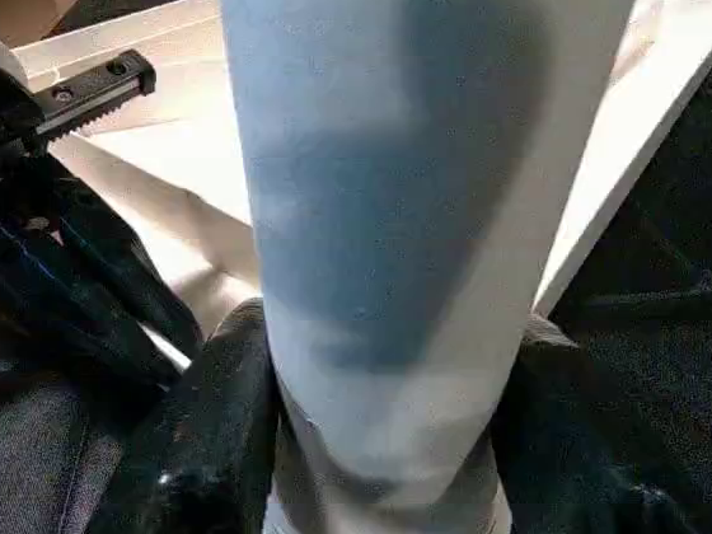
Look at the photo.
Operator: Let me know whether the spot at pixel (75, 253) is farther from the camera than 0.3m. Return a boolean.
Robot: false
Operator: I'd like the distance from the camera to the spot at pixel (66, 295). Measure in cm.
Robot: 16.0cm
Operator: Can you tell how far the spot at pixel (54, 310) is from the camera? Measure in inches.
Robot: 6.4in
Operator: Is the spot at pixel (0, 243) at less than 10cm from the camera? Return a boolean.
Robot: false
